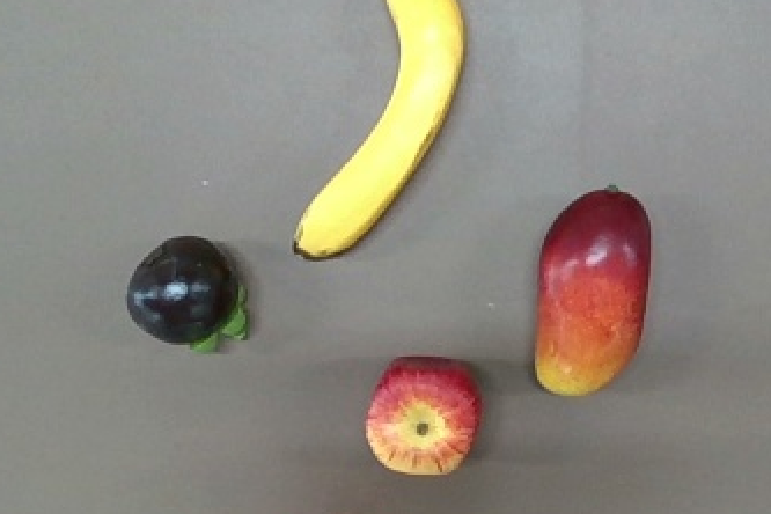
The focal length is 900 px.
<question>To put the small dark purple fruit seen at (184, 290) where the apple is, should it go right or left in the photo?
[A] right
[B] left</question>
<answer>A</answer>
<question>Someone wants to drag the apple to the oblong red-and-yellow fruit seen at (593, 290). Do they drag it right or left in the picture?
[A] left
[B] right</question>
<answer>B</answer>
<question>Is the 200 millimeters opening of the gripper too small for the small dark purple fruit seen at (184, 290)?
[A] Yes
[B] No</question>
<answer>B</answer>
